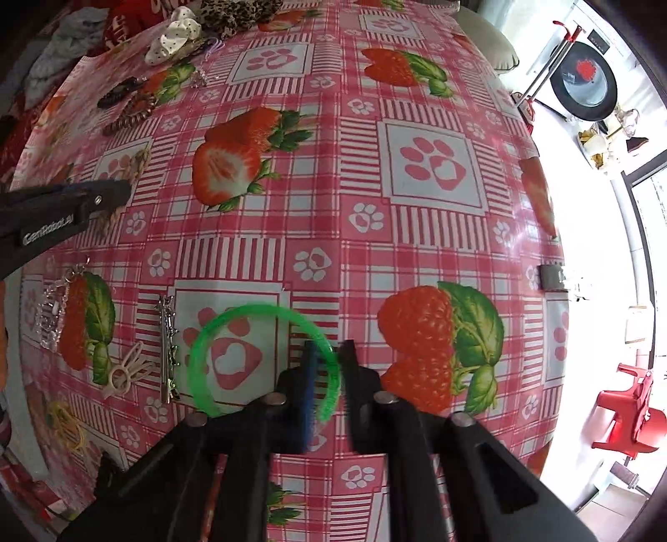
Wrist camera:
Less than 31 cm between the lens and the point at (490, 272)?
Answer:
yes
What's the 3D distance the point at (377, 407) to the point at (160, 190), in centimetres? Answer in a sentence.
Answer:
The actual distance between the point at (377, 407) and the point at (160, 190) is close to 18.2 cm.
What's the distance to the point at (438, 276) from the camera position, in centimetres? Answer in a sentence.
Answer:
The distance between the lens and the point at (438, 276) is 13.6 cm.
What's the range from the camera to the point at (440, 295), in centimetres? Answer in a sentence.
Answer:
In camera coordinates, the point at (440, 295) has a depth of 13.4 cm.
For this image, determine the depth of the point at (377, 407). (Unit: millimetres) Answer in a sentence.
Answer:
Seen from the camera, the point at (377, 407) lies at a depth of 75 mm.
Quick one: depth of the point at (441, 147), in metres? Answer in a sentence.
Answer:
The point at (441, 147) appears at a camera distance of 0.150 m.
